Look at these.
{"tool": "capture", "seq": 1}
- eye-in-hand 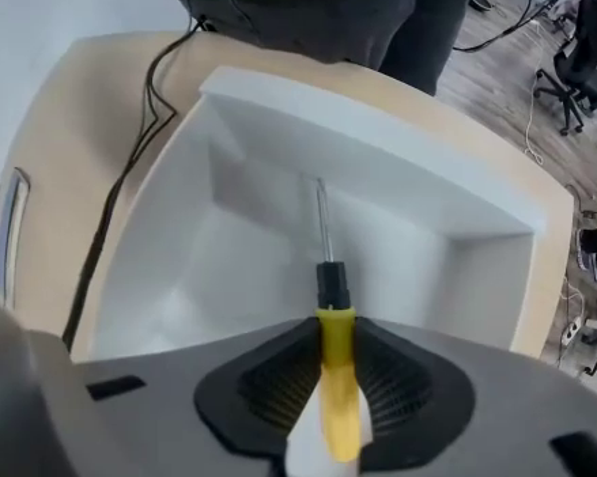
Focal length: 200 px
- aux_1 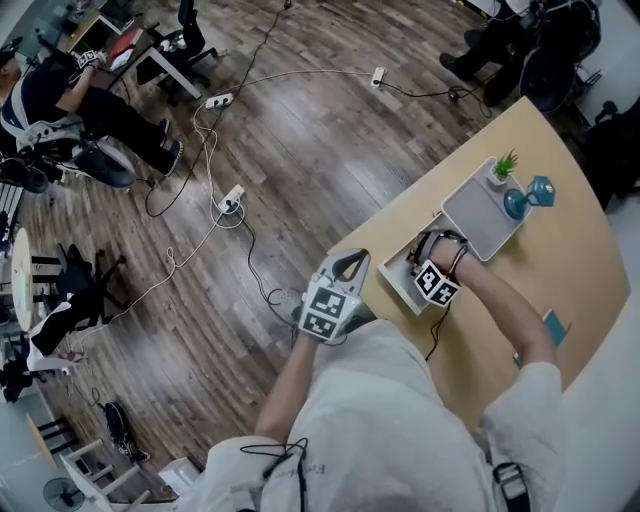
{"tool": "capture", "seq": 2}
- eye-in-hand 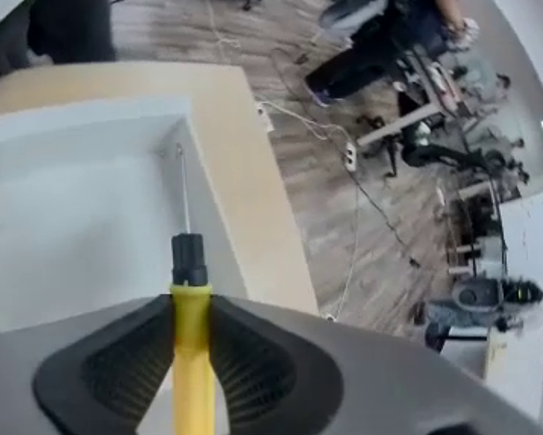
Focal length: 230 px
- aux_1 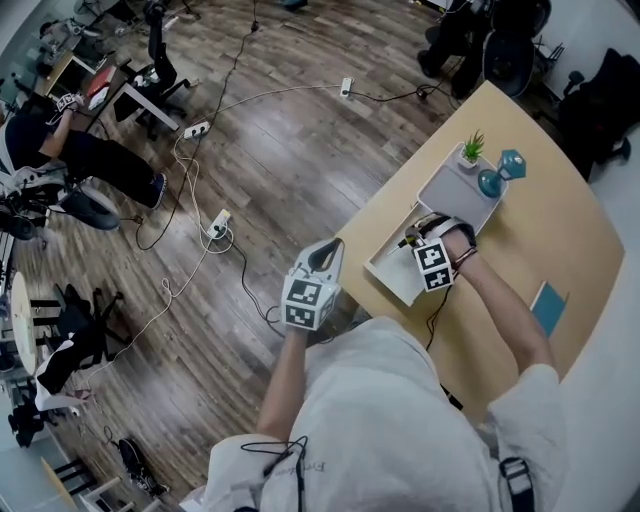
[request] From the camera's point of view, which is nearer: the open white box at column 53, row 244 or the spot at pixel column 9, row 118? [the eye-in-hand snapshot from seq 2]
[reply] The spot at pixel column 9, row 118.
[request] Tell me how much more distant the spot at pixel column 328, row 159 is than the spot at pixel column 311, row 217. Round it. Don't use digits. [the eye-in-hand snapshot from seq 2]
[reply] Twenty-three centimetres.
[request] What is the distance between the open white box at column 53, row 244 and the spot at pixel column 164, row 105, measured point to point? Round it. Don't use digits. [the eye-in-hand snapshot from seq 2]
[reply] Thirteen centimetres.
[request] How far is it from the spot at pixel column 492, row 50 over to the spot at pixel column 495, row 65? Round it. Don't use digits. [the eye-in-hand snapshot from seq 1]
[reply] Twenty-two centimetres.
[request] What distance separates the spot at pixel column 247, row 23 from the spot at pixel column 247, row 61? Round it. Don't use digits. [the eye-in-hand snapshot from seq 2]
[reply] Forty-nine centimetres.
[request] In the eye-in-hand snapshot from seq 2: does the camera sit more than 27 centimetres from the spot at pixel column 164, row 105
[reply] No.
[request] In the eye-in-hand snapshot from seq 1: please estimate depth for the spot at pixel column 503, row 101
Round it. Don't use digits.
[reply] Seventy-six centimetres.
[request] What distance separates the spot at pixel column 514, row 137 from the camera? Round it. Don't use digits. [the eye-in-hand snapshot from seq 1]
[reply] Seventy-five centimetres.
